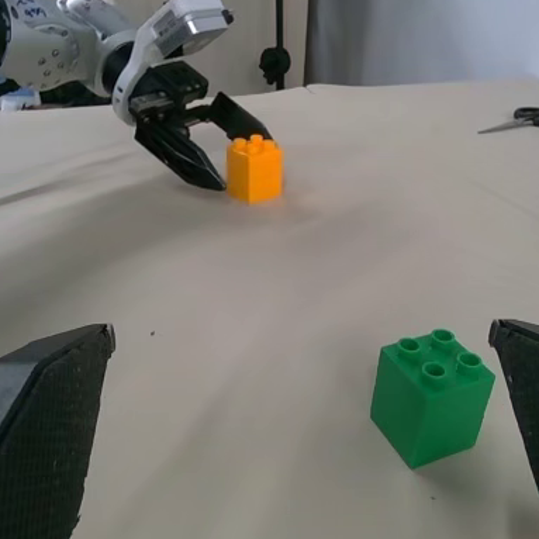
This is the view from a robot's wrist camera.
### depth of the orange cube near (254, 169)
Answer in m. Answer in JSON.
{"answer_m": 0.419}

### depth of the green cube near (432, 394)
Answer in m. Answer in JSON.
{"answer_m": 0.201}

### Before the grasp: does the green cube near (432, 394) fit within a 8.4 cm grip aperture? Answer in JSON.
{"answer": true}

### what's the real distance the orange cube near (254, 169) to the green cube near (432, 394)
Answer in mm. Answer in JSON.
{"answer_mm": 264}

